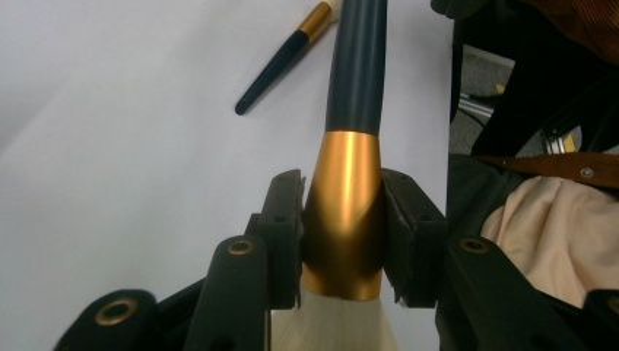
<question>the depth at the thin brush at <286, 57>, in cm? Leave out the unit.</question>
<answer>26.4</answer>
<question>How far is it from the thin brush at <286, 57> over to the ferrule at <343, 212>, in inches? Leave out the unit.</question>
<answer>8.6</answer>
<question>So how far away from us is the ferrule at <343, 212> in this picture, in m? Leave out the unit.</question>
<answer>0.075</answer>
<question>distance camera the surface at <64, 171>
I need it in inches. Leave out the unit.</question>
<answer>7.6</answer>
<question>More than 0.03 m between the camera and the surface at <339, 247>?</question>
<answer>yep</answer>
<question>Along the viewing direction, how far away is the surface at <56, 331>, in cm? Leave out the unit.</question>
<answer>15.3</answer>
